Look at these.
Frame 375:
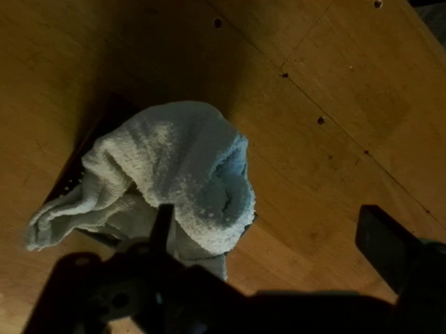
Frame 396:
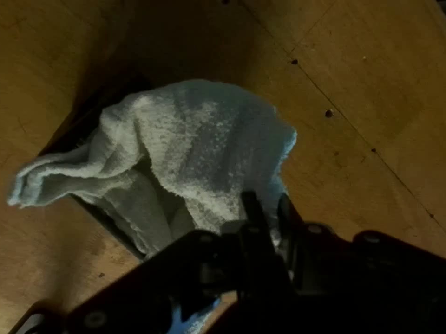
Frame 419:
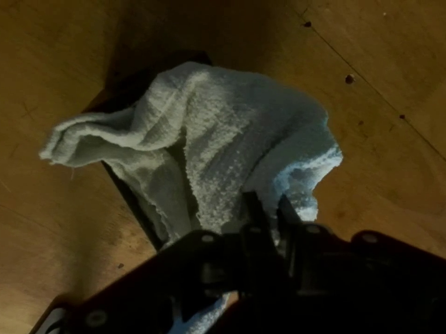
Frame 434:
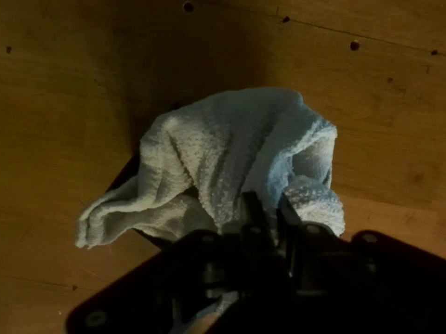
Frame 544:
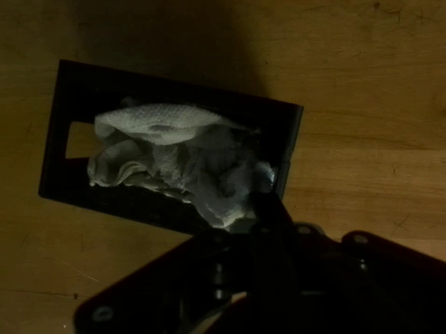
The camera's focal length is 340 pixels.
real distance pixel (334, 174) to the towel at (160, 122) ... 18.1 cm
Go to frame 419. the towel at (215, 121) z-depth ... 18.2 cm
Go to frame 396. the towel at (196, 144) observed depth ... 18.2 cm
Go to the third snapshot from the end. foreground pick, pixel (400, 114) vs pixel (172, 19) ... pixel (172, 19)
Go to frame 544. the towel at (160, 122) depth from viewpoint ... 18.7 cm
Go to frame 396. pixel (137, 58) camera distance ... 30.3 cm
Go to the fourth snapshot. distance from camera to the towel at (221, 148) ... 18.9 cm
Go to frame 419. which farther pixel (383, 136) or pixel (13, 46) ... pixel (383, 136)
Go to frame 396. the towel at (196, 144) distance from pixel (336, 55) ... 23.6 cm
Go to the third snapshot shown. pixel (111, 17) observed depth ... 28.2 cm
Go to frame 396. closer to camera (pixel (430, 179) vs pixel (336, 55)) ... pixel (336, 55)
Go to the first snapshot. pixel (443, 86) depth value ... 42.6 cm
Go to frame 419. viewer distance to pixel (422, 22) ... 34.5 cm
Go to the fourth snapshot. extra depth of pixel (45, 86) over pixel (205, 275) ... 19.2 cm
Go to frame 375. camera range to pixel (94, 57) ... 31.7 cm
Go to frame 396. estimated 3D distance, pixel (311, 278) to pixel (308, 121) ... 27.7 cm
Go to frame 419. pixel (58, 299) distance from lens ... 35.5 cm
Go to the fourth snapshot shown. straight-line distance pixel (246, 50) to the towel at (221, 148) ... 16.7 cm
